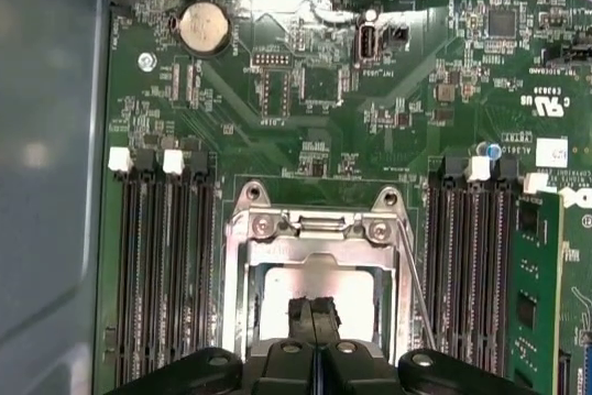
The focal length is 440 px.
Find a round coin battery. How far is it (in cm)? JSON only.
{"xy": [204, 29], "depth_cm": 17.5}
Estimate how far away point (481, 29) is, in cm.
18.0
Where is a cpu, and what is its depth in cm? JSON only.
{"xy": [358, 308], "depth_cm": 17.0}
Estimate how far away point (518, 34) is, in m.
0.18
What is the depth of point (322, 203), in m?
0.18
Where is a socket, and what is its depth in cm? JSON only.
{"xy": [314, 231], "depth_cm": 17.2}
